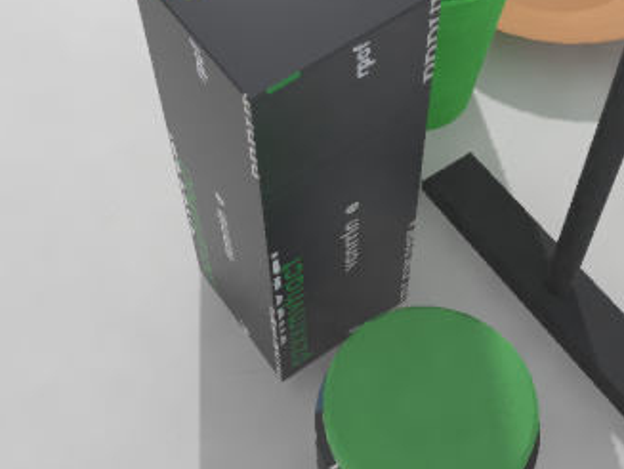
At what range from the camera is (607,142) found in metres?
0.38

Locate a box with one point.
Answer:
(294, 111)

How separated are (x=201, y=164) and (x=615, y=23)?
27.7cm

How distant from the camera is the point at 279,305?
414 mm

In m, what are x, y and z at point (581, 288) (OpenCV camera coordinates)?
(0.121, 0.024, 0.485)

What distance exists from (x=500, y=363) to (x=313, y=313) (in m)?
0.09

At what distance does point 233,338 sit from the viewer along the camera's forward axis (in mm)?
489

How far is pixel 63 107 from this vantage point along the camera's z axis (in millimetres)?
558

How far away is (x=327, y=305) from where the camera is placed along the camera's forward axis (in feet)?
1.46

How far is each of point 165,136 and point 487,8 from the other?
0.18 m

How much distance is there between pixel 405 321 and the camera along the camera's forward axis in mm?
385

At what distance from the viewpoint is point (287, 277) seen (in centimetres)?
39.9

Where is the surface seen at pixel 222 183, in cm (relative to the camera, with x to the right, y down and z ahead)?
(-3.2, -1.8, 37.6)

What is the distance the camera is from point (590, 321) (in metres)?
0.48

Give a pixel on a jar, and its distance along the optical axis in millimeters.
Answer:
(424, 441), 363 millimeters
